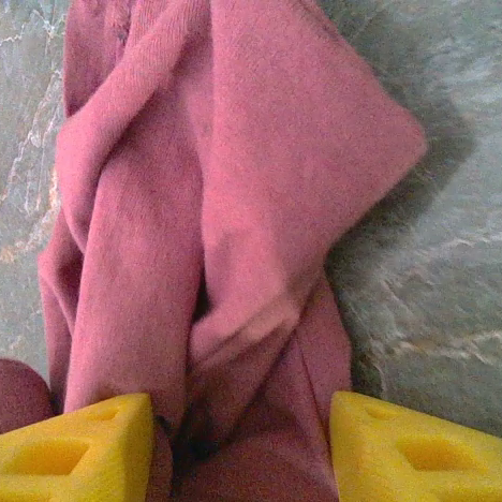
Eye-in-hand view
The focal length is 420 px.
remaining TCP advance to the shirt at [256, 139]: 12 mm
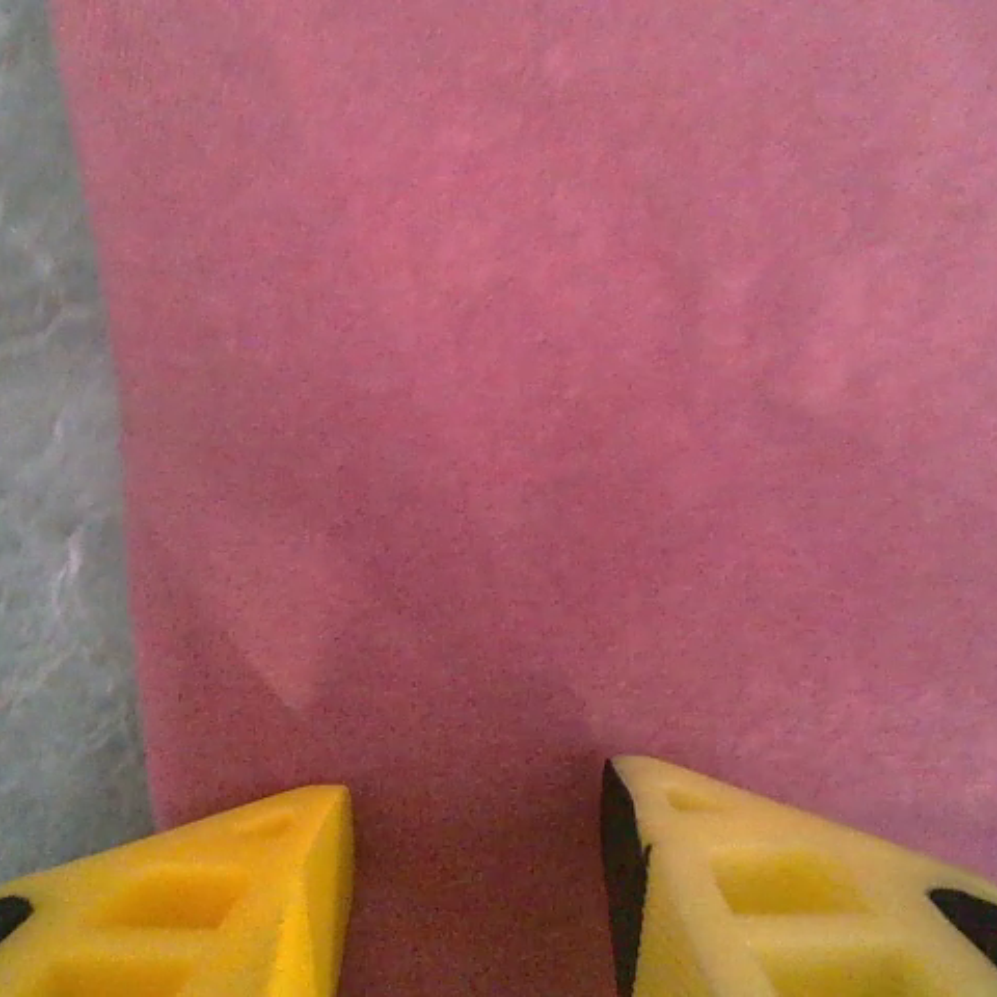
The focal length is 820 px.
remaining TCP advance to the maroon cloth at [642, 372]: 38 mm
